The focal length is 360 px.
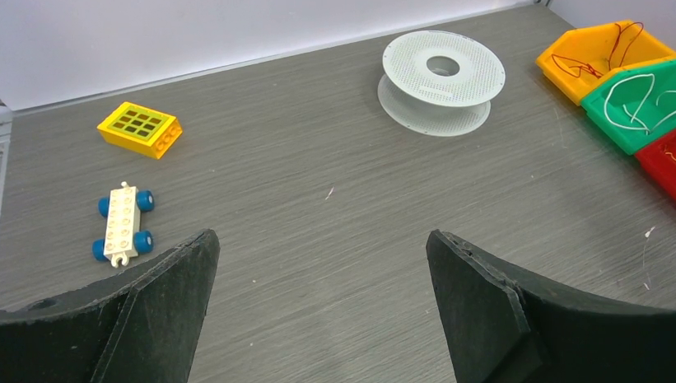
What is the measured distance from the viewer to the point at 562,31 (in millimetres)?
772

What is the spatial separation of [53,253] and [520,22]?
3.122ft

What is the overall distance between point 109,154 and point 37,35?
208 millimetres

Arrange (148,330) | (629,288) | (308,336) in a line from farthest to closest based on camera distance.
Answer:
(629,288) > (308,336) > (148,330)

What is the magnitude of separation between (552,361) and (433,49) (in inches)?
24.17

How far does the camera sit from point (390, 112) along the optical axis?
60.5 centimetres

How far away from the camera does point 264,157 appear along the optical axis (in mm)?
540

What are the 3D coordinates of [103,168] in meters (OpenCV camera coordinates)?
(-0.347, -0.034, 0.518)

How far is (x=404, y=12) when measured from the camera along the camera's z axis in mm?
749

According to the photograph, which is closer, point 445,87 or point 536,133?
point 445,87

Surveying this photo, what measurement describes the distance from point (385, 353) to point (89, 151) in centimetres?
51.4

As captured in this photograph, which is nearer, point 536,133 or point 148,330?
point 148,330

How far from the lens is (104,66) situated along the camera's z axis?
0.60 metres

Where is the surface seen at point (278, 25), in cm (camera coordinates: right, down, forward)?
(-11.2, -31.1, 66.6)

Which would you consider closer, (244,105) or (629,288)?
(629,288)

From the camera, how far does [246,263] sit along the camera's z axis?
44.3 centimetres

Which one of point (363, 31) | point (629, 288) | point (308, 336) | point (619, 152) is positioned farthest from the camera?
point (363, 31)

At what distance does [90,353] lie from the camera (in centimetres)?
6.6

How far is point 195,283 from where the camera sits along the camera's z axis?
0.12 meters

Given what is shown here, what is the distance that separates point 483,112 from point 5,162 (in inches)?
29.76

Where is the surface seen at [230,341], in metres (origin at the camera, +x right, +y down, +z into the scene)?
(-0.120, 0.166, 0.391)

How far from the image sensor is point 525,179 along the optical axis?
535 millimetres

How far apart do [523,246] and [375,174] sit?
22.2 centimetres
